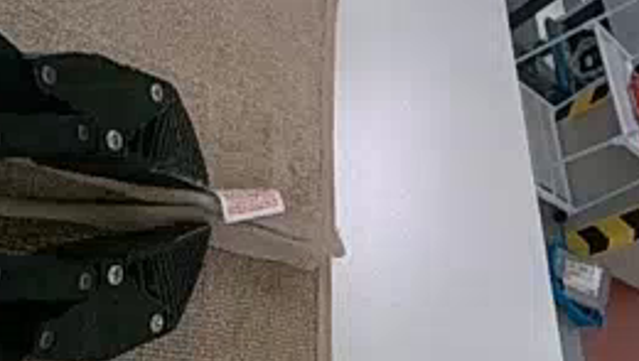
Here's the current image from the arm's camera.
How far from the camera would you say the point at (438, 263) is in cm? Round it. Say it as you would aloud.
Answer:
Thirty-one centimetres.
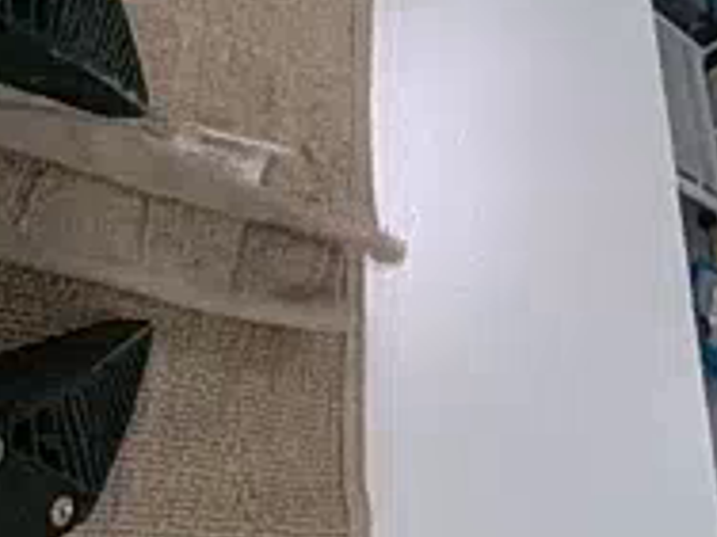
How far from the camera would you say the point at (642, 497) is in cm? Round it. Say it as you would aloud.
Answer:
Thirty-three centimetres.
